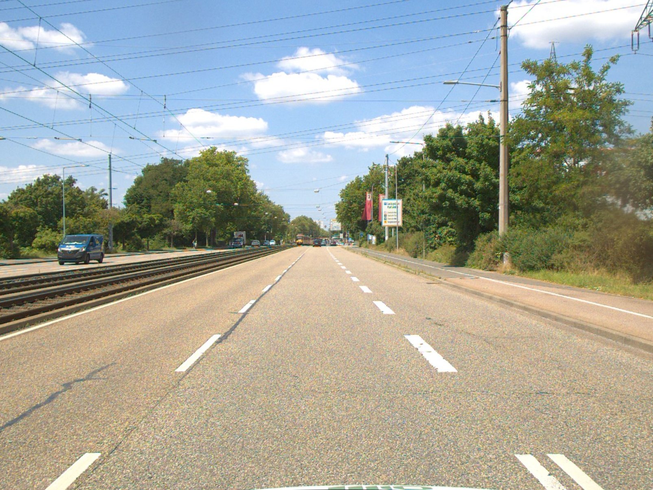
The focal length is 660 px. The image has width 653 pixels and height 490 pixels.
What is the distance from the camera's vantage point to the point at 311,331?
1108cm

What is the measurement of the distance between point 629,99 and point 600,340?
21655 mm

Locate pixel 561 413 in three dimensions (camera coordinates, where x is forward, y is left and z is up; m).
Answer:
(5.86, -2.11, -1.44)

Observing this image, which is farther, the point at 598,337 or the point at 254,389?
the point at 598,337

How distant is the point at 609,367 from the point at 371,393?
3.37 meters

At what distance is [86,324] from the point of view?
39.2 ft

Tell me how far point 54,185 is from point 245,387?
258 feet

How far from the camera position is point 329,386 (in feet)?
22.9

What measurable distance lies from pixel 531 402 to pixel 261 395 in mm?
2662

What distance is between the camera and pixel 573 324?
12.3 m

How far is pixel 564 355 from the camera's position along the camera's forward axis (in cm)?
898

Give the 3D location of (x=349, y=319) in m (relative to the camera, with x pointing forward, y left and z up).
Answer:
(12.74, -0.46, -1.36)

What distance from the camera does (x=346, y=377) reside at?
7.40m

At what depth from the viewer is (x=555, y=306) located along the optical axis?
14.3 meters

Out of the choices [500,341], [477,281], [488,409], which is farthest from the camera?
[477,281]

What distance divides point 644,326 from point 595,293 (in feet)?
19.7

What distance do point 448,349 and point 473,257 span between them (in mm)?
25340

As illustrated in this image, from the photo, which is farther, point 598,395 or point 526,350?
point 526,350

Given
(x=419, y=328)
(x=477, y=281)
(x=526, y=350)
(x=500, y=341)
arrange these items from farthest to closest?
(x=477, y=281) > (x=419, y=328) > (x=500, y=341) > (x=526, y=350)

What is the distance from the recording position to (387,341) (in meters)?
10.0

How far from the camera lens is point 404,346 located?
9.52m

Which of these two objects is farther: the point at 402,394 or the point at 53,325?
the point at 53,325

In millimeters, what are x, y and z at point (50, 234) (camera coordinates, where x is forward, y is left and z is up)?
(71137, 29417, 1101)
